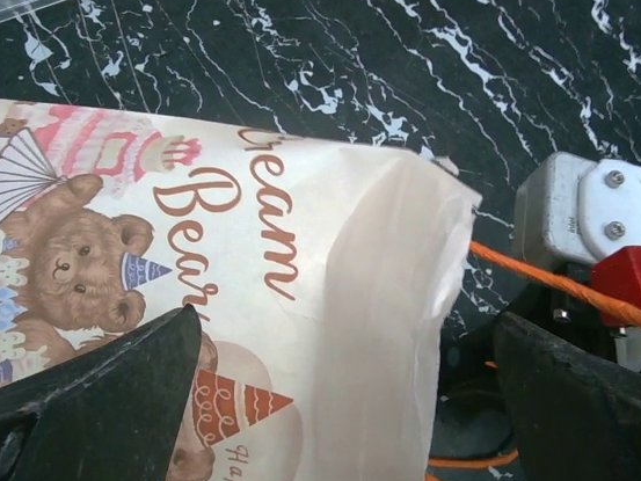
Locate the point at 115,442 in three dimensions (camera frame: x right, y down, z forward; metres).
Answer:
(-0.040, 0.039, 0.098)

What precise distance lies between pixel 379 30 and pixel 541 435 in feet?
1.20

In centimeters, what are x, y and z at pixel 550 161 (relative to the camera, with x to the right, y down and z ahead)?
(7.6, -2.6, 16.3)

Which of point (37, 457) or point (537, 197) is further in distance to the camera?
point (537, 197)

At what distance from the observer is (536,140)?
40.2cm

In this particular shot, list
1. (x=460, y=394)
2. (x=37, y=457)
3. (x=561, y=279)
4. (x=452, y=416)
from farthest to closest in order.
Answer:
(x=452, y=416), (x=460, y=394), (x=561, y=279), (x=37, y=457)

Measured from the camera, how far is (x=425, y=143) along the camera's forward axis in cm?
38.2

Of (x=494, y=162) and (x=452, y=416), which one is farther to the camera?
(x=494, y=162)

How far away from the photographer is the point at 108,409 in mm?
96

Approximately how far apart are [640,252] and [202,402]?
5.31 inches

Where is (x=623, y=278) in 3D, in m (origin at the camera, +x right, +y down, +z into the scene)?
(0.084, 0.011, 0.133)

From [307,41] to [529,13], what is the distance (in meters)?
0.21

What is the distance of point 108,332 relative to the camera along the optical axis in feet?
0.56

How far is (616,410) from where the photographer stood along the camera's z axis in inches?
2.94

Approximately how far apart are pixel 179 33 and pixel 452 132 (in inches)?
8.51

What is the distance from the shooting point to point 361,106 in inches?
15.01

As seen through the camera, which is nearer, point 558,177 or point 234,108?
point 558,177

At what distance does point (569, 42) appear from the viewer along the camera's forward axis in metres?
0.44

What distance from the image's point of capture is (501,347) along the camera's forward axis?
0.446ft

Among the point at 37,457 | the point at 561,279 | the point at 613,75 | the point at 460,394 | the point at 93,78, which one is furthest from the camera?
the point at 613,75

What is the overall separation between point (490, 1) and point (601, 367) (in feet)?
1.40

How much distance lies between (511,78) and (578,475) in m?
0.39

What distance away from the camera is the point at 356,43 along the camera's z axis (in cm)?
39.6
